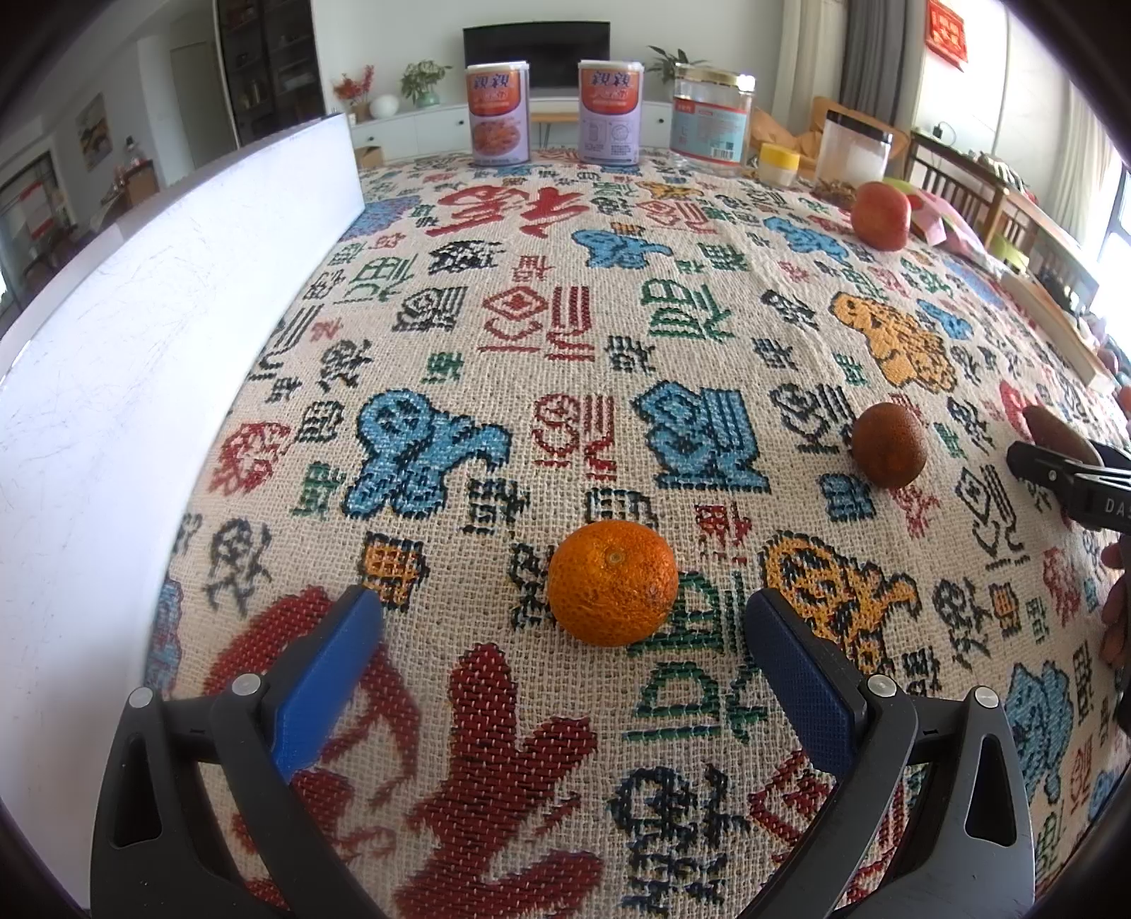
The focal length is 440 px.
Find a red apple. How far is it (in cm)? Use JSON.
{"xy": [881, 212], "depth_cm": 25.1}
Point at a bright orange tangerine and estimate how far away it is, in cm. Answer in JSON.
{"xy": [614, 575], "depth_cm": 9.4}
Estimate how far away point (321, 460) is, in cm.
14.4
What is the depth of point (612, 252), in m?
0.23
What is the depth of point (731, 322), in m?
0.19
